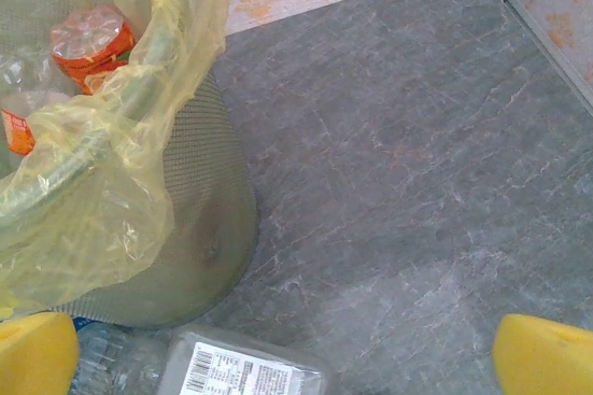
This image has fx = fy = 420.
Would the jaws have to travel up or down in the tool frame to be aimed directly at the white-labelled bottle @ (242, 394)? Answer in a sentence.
You'd move down.

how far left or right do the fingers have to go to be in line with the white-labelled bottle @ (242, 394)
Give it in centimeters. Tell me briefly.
Should be 3.3cm to the left.

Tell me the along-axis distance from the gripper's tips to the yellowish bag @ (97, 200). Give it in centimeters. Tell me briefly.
About 8.9cm.

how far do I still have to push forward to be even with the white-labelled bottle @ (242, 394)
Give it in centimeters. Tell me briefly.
Around 14.9cm to go.

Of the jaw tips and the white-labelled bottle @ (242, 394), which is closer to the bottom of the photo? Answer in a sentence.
The white-labelled bottle @ (242, 394) is closer to the bottom edge than the jaw tips.

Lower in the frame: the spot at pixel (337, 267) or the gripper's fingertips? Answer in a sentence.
In the frame, the gripper's fingertips appear lower than the spot at pixel (337, 267).

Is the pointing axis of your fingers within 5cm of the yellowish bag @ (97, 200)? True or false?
False.

